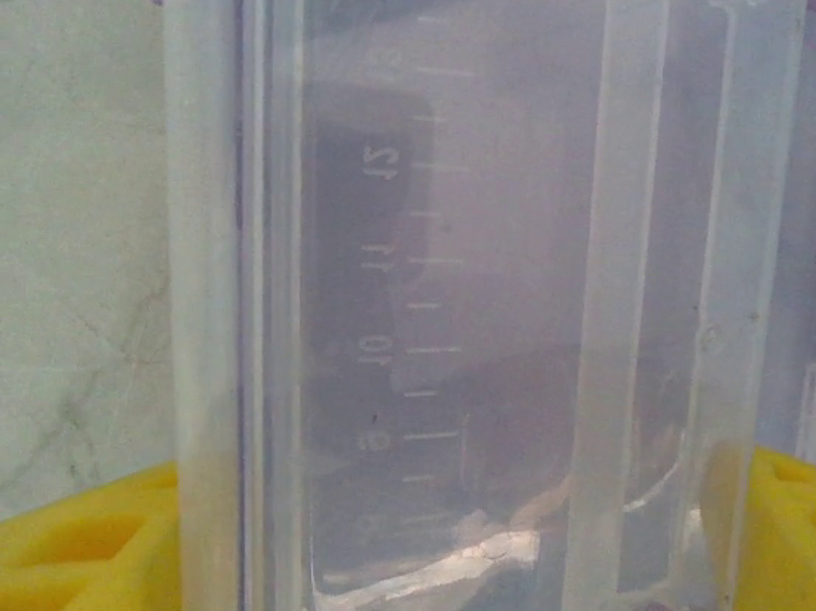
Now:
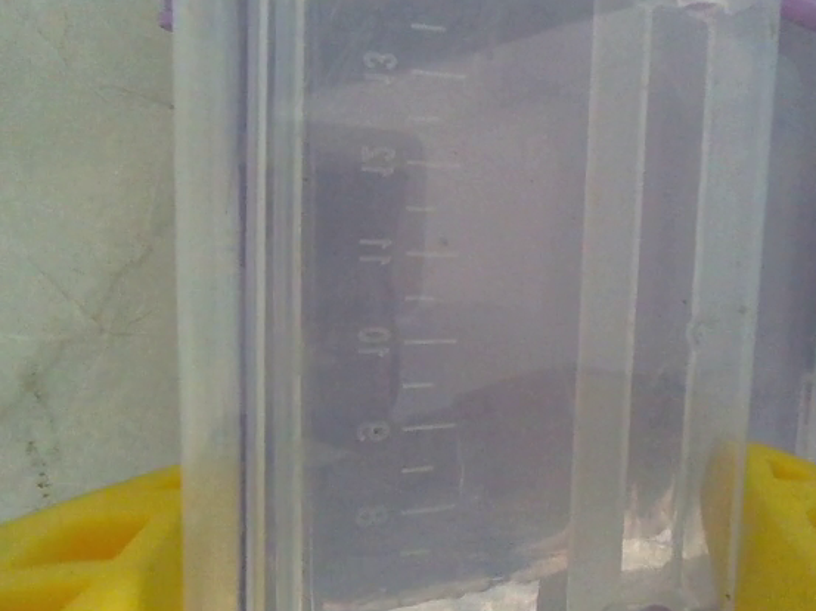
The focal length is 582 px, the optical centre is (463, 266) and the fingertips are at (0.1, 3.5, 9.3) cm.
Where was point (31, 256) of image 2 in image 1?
[59, 293]
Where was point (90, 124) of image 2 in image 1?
[103, 163]
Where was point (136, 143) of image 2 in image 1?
[148, 178]
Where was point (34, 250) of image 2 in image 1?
[61, 288]
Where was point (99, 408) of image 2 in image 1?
[133, 432]
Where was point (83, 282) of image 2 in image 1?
[109, 316]
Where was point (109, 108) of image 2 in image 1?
[119, 145]
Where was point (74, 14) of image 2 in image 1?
[78, 52]
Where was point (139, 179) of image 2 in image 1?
[154, 213]
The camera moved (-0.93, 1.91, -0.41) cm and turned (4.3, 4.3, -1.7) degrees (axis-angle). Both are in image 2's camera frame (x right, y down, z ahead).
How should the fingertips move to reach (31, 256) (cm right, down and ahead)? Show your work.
Same point in image 1: (59, 293)
Lens distortion: small
Corrected for the turn = (59, 293) rotated by (-4.3, -4.3, 1.7) degrees = (-13, 326)
Parallax in y = 326 - 256 = 70 px
Pixels from centre = 326 - 266 = 60 px
Depth = (focal length · move down - pixels from centre · move ahead) / parallax = (582 · 1.91 - 60 · (-0.41)) / 70 = (1111.62 - (-24.6)) / 70 = 1136.22 / 70 = 16.2 cm
Right of the camera ≈ -12.2 cm
Down from the camera ≈ -0.3 cm
From the fingertips = (right, down, depth) - fingertips = (-12.2, -0.3, 16.2) - (0.1, 3.5, 9.3) = (-12.3, -3.8, 6.9) cm
Is that point where the fingertips would close? no
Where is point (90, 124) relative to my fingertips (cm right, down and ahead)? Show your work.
Same point in image 1: (103, 163)
Lens distortion: small
Corrected for the turn = (103, 163) rotated by (-4.3, -4.3, 1.7) degrees = (47, 192)
Parallax in y = 192 - 124 = 68 px
Pixels from centre = 192 - 266 = -74 px
Depth = (focal length · move down - pixels from centre · move ahead) / parallax = (582 · 1.91 - (-74) · (-0.41)) / 68 = (1111.62 - 30.34) / 68 = 1081.28 / 68 = 15.9 cm
Right of the camera = (x - centre x) · depth / focal length = (90 - 463) · 15.9 / 582 = -10.2 cm
Down from the camera = (y - centre y) · depth / focal length = (124 - 266) · 15.9 / 582 = -3.9 cm
From the fingertips = (right, down, depth) - fingertips = (-10.2, -3.9, 15.9) - (0.1, 3.5, 9.3) = (-10.3, -7.4, 6.6) cm
Is that point where the fingertips would close? no
